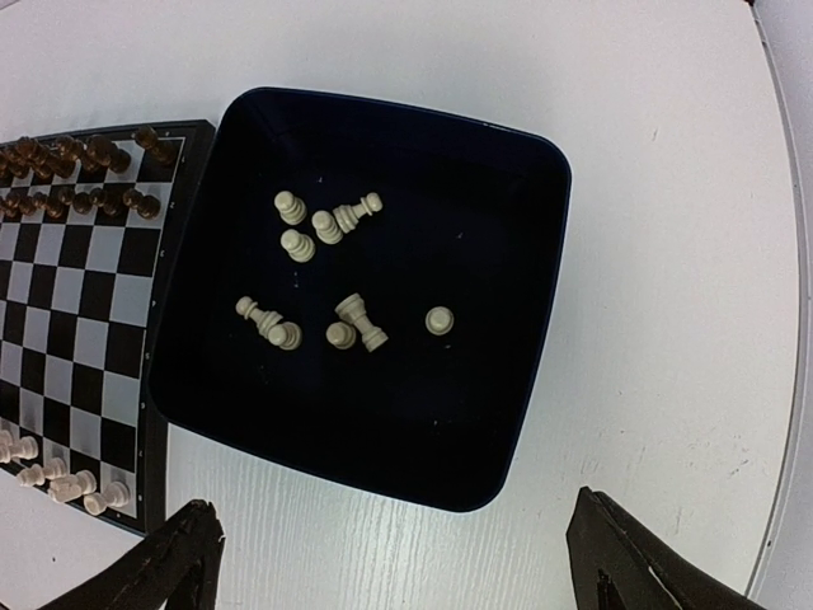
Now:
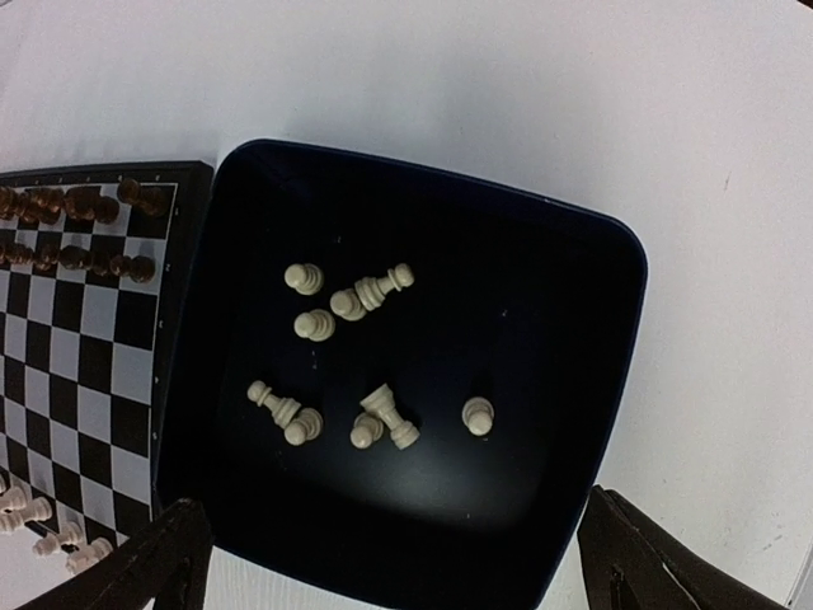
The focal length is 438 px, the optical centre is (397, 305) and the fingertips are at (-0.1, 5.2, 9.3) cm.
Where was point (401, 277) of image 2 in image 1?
[371, 203]
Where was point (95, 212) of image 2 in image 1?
[111, 159]
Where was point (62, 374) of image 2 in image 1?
[64, 309]
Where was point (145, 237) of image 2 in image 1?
[153, 181]
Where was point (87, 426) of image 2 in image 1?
[82, 355]
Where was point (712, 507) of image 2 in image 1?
[671, 423]
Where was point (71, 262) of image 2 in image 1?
[84, 205]
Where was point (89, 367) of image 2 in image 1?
[90, 299]
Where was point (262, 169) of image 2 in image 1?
[258, 121]
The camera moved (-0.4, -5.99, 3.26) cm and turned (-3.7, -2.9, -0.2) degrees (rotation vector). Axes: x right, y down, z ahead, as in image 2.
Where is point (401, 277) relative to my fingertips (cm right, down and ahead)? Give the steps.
Same point in image 1: (371, 203)
Lens distortion: small
Without the rotation = (371, 203) rotated by (3.7, 2.9, 0.2) degrees = (393, 173)
Shift in y = 173 - 277 = -104 px
Pixels from centre = 173 - 305 = -132 px
Depth = (focal length · move down - pixels from centre · move ahead) / shift = (438 · (-5.99) - (-132) · 3.26) / (-104) = (-2623.62 - (-430.32)) / (-104) = -2193.3 / (-104) = 21.1 cm
Right of the camera = (x - centre x) · depth / focal length = (401 - 397) · 21.1 / 438 = 0.2 cm
Down from the camera = (y - centre y) · depth / focal length = (277 - 305) · 21.1 / 438 = -1.3 cm
From the fingertips = (right, down, depth) - fingertips = (0.2, -1.3, 21.1) - (-0.1, 5.2, 9.3) = (0.3, -6.5, 11.8) cm
Would the fingertips close on that exact spot? no
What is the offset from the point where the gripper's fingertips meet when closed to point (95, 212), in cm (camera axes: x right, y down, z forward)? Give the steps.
Same point in image 1: (111, 159)
Lens distortion: too large to triangulate
Depth ≈ 20.9 cm
Right of the camera ≈ -17.5 cm
Down from the camera ≈ -5.4 cm
From the fingertips = (right, down, depth) - fingertips = (-17.5, -5.4, 20.9) - (-0.1, 5.2, 9.3) = (-17.4, -10.6, 11.6) cm
Would the fingertips close on that exact spot? no
